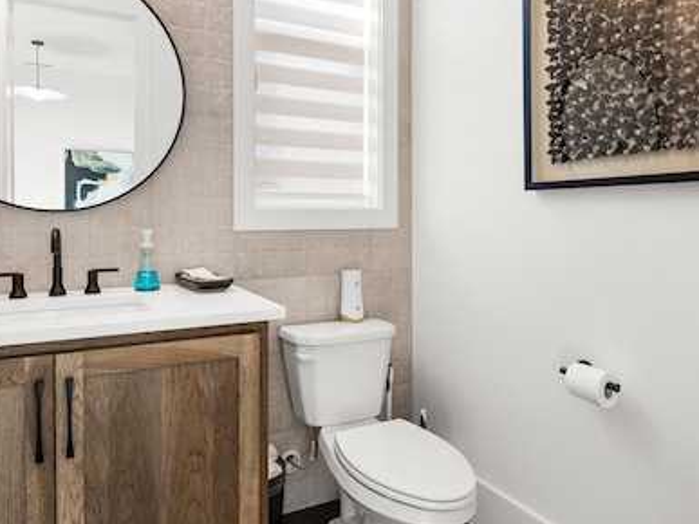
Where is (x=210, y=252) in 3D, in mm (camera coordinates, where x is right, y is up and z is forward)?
(-491, 37, 1875)

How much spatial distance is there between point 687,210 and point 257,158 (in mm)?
1327

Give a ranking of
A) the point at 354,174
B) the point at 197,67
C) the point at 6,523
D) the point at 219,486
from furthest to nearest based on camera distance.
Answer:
the point at 354,174 → the point at 197,67 → the point at 219,486 → the point at 6,523

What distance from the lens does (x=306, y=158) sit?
2093 mm

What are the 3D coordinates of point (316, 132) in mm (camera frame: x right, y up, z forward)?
(-133, 509, 2109)

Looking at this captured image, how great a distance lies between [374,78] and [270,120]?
19.0 inches

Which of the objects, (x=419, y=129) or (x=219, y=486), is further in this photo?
(x=419, y=129)

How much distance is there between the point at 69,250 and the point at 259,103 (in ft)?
2.74

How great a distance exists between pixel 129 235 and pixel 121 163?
0.24 meters

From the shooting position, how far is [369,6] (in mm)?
2158

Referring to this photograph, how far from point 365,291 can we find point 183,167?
33.9 inches

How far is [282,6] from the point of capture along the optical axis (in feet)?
6.47

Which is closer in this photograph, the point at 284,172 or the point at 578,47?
the point at 578,47

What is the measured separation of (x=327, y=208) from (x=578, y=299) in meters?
0.92

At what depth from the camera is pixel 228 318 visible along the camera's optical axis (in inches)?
55.2

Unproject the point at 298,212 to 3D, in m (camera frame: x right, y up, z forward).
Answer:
(-0.19, 0.19, 2.03)

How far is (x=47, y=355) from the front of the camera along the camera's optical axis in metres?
1.20

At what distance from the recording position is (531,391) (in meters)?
1.81

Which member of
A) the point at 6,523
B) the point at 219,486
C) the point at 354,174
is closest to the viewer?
the point at 6,523

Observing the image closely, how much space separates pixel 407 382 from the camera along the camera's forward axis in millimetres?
2331

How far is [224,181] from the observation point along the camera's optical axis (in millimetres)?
1891

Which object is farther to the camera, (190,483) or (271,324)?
(271,324)

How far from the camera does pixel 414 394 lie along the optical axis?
2.34m
